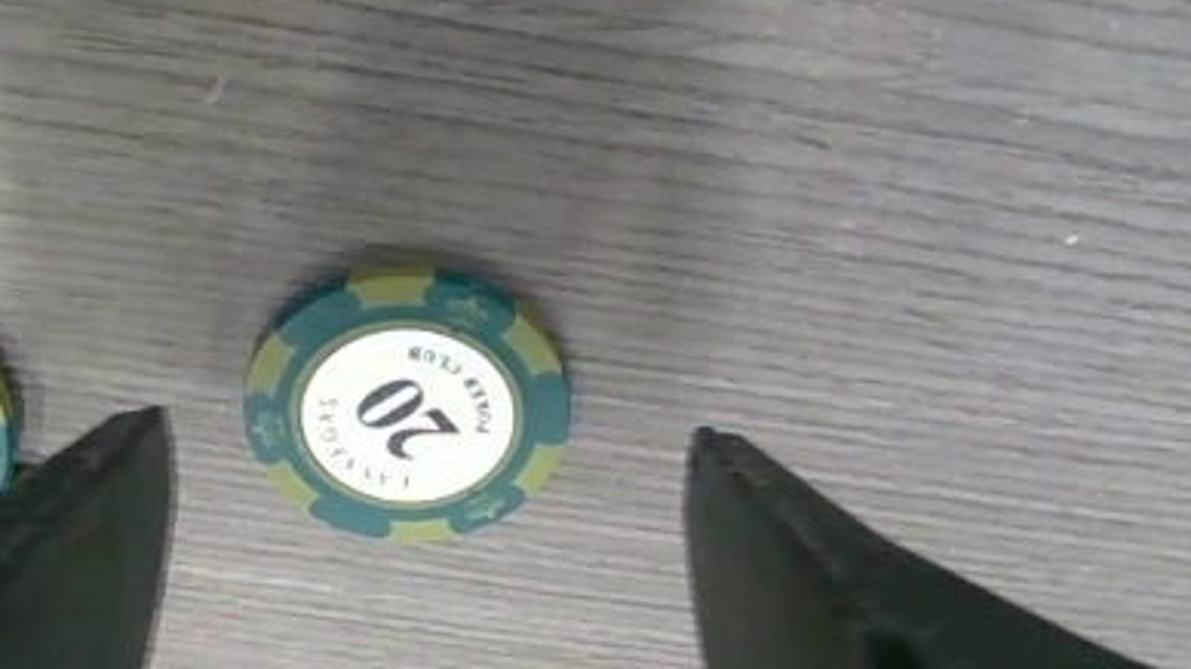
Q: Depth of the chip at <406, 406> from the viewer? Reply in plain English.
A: I'd estimate 16.4 cm.
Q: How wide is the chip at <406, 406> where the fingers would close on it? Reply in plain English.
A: Close to 4.0 cm.
